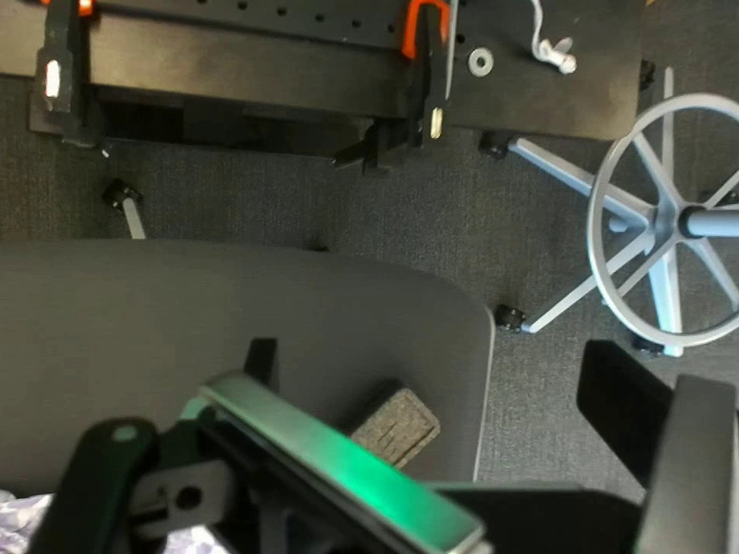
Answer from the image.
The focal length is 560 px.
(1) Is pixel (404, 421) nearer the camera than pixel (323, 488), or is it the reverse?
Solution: pixel (323, 488)
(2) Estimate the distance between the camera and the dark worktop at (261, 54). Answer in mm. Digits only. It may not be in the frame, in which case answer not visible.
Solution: 379
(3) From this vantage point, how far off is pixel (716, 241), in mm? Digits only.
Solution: 1469
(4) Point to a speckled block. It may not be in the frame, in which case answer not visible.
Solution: (403, 424)
